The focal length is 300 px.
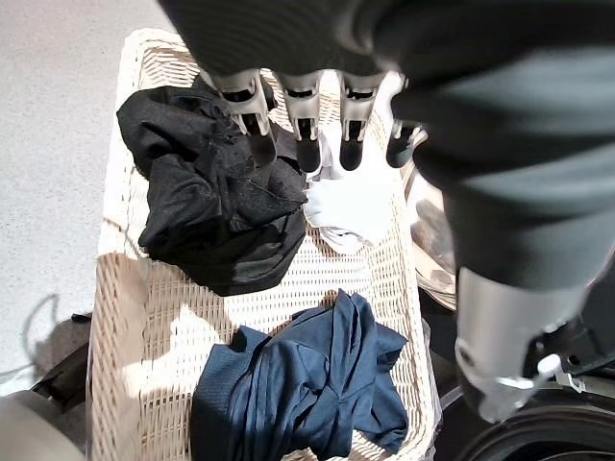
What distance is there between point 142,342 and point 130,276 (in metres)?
0.07

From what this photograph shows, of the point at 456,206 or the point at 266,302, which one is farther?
the point at 266,302

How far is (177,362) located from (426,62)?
0.32 metres

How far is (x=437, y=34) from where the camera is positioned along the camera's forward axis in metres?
0.05

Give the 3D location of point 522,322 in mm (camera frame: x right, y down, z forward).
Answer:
(51, 18, 73)

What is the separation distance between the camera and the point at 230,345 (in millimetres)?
313

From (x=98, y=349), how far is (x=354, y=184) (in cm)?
30.2

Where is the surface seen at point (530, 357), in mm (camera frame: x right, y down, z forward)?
(59, 30, 82)

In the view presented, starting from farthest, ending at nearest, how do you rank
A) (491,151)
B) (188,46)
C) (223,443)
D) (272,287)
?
(272,287)
(223,443)
(188,46)
(491,151)

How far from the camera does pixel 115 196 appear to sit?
256 mm

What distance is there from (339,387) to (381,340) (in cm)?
7.4

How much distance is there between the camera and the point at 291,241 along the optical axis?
1.029 feet

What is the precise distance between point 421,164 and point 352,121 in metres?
0.08

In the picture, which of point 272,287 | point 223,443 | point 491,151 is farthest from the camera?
point 272,287

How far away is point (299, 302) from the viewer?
360mm

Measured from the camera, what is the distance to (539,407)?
1.232 ft

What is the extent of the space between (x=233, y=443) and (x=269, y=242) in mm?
178

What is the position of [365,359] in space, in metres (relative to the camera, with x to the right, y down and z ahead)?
(0.051, 0.112, 0.301)

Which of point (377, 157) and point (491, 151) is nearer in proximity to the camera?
point (491, 151)

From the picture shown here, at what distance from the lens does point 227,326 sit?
1.050 ft

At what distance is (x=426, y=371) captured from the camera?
1.193 ft

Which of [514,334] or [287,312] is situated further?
[287,312]

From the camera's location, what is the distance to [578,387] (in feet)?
1.15
